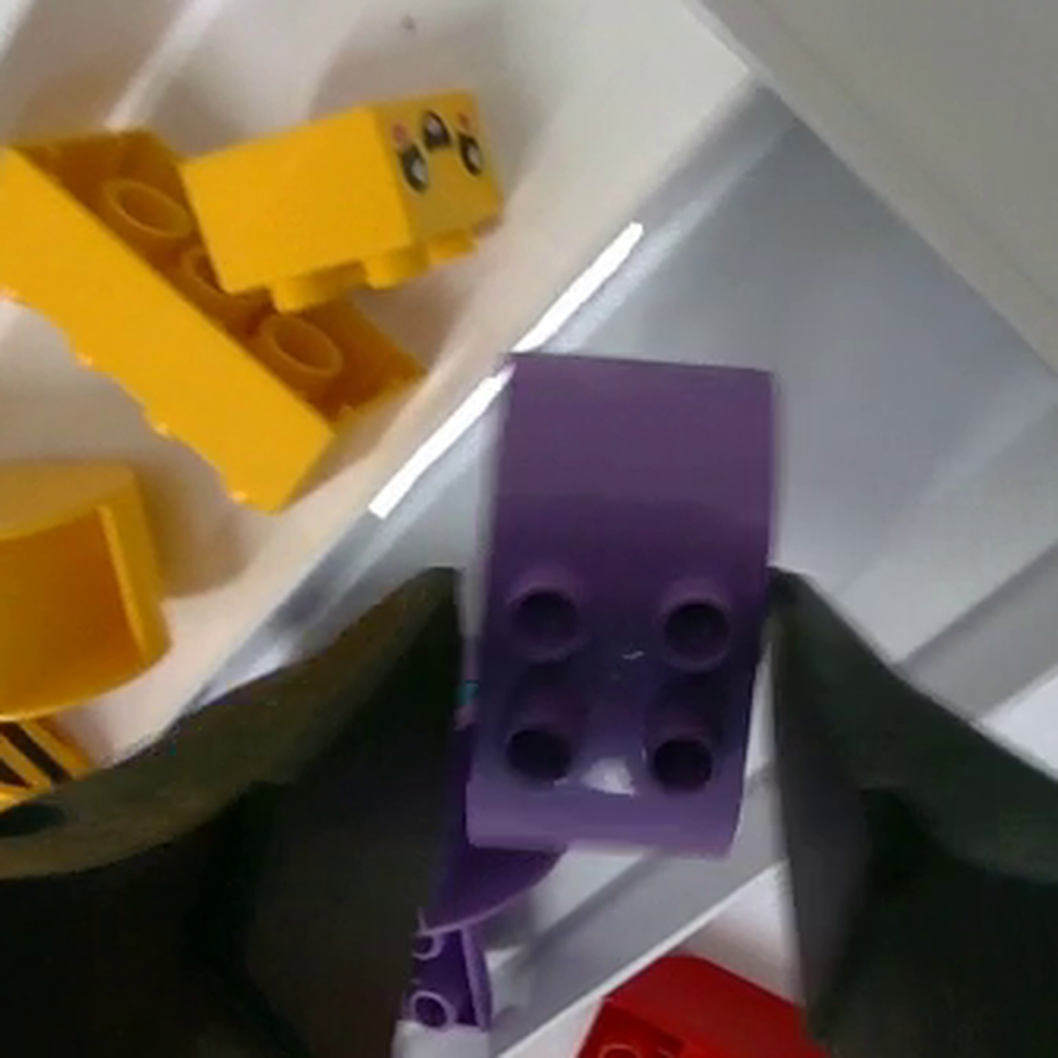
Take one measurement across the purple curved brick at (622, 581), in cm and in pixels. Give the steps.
True span ≈ 5.8 cm
Edges: (598, 846), (642, 364)
Span in pixels = √((642 - 598)² + (846 - 364)²) = 484 px
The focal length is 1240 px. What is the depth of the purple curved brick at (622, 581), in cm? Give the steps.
Distance = focal length · true span / span in pixels = 1240 · 5.8 / 484 = 14.9 cm
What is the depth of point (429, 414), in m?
0.207
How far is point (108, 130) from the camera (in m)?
0.205
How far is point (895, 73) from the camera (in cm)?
17.1
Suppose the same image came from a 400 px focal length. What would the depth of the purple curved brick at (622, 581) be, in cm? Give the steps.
Distance = focal length · true span / span in pixels = 400 · 5.8 / 484 = 4.8 cm
